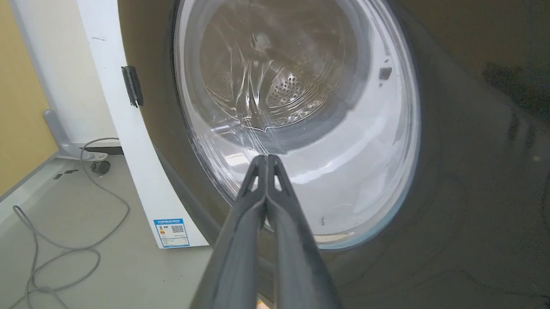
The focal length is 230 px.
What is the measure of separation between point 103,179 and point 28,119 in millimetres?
326

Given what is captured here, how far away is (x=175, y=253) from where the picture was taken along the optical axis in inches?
24.50

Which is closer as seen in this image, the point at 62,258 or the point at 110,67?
the point at 110,67

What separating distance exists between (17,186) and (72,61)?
0.480m

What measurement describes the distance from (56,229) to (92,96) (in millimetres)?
496

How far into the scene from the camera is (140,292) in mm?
534

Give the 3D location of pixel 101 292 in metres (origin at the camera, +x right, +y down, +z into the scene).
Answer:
(-0.422, 0.336, 0.528)

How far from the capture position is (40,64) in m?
0.757

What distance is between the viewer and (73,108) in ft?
2.829

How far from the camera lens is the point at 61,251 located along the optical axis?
612 millimetres

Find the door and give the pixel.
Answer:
[297, 117]

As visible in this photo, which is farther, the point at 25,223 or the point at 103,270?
the point at 25,223

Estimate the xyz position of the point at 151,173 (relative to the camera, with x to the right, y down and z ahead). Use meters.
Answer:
(-0.260, 0.040, 0.468)

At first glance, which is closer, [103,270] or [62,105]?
[103,270]

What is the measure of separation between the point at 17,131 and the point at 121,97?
0.708 m

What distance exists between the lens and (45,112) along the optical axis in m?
0.809

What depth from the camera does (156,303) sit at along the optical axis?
516 mm

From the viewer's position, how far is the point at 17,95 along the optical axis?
699 millimetres
